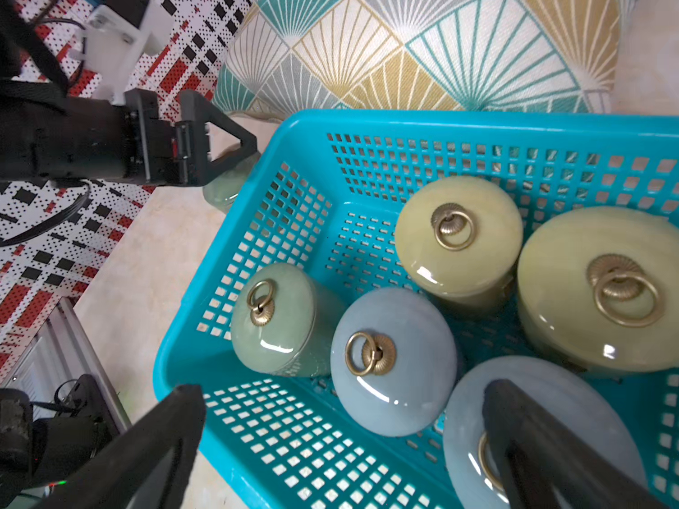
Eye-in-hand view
**Question:** Can you tell me which way the gripper should slide sideways to avoid the olive canister at pixel (287, 312)?
**Answer:** right

**Question:** If someone slid the olive canister at pixel (287, 312) over to the basket at pixel (338, 173), would it travel up or down in the frame?
**Answer:** up

**Question:** If the gripper picked up the olive canister at pixel (287, 312), would it bring it closer to the camera or farther from the camera to place it at the basket at pixel (338, 173)?
**Answer:** farther

